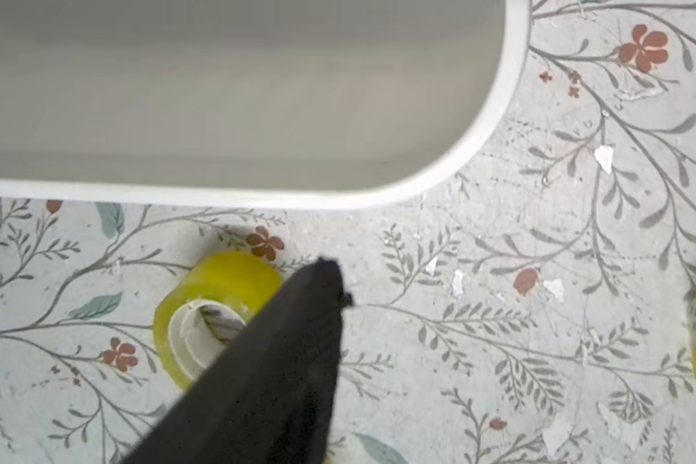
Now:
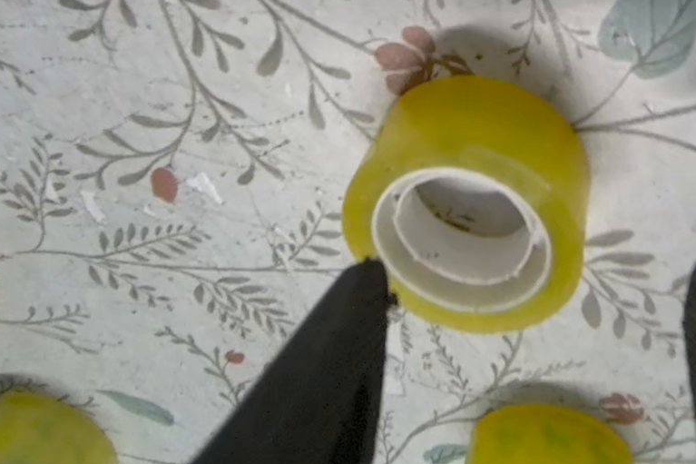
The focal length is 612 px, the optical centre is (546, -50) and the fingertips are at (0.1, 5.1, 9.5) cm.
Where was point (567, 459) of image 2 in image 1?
out of view
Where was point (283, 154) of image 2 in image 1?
[626, 280]
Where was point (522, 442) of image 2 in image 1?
out of view
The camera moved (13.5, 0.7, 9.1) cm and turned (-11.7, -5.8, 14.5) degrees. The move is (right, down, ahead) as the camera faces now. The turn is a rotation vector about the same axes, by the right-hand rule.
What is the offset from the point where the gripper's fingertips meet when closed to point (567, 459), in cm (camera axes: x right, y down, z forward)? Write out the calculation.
Same point in image 1: out of view, so can't triangulate
Depth by eye ≈ 16.0 cm
Right of the camera ≈ 0.6 cm
Down from the camera ≈ 12.4 cm
Offset = (right, down, depth) - fingertips = (0.6, 12.4, 16.0) - (0.1, 5.1, 9.5) = (0.5, 7.3, 6.5) cm
Between the fingers? no
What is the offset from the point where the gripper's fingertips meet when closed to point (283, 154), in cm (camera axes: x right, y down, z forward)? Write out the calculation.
Same point in image 1: (626, 280)
Lens distortion: small
With the camera's turn undone = (626, 280) rotated by (11.7, 5.8, -14.5) degrees = (742, 104)
Shift in x = 742 - 283 = 459 px
Pixels from centre = 742 - 546 = 196 px
Depth = (focal length · move right - pixels from centre · move ahead) / shift = (612 · 13.5 - 196 · 9.1) / 459 = (8262 - 1783.6) / 459 = 6478.4 / 459 = 14.1 cm
Right of the camera ≈ -6.0 cm
Down from the camera ≈ 4.4 cm
Offset = (right, down, depth) - fingertips = (-6.0, 4.4, 14.1) - (0.1, 5.1, 9.5) = (-6.1, -0.7, 4.6) cm
Between the fingers? no
